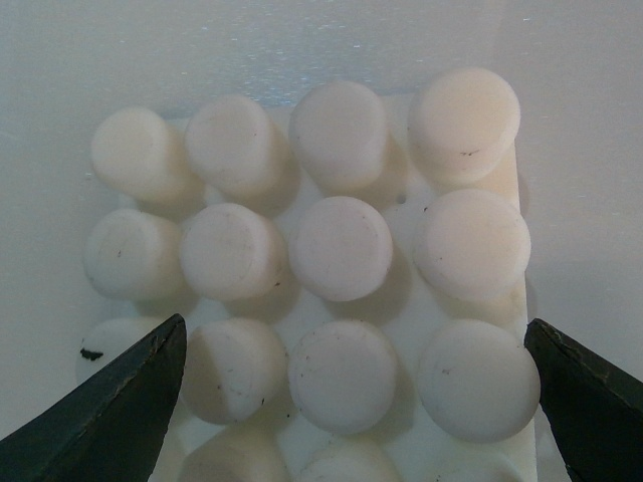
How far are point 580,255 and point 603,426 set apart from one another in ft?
0.180

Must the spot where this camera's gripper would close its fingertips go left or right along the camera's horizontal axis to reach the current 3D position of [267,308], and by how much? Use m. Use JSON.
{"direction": "left", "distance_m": 0.023}

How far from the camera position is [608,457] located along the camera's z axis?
75 millimetres

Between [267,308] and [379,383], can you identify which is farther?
[267,308]

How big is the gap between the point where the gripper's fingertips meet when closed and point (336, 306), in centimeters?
1.2

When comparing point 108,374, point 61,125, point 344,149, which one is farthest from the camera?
point 61,125

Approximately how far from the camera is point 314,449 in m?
0.103

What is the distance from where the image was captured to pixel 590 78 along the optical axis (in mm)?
119

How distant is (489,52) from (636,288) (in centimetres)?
8.3

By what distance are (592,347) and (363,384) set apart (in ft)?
0.231

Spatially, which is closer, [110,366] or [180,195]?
[110,366]

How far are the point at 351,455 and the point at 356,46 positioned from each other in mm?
126

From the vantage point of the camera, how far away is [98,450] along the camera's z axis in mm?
67

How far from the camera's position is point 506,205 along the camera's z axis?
0.286 ft

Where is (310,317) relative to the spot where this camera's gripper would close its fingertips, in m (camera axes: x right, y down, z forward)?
(-0.011, -0.003, 0.011)

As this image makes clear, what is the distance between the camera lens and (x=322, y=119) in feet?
0.324

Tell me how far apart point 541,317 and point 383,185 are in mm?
60

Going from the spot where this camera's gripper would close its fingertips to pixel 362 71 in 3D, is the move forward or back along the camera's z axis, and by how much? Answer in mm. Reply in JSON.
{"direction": "forward", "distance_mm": 35}

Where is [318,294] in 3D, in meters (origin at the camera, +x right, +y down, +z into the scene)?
(-0.001, 0.012, 0.096)

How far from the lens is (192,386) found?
0.098 metres

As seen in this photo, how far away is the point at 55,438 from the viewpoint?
61mm

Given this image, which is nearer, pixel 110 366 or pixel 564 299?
pixel 110 366

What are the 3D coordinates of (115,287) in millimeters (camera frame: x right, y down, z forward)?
(-56, 11, 108)

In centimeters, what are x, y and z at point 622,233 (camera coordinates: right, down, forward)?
(8.6, -0.4, 11.3)

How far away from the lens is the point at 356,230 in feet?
0.305

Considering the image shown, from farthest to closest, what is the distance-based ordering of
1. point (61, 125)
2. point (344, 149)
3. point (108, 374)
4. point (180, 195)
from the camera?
point (61, 125) → point (180, 195) → point (344, 149) → point (108, 374)

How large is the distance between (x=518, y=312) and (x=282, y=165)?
0.241ft
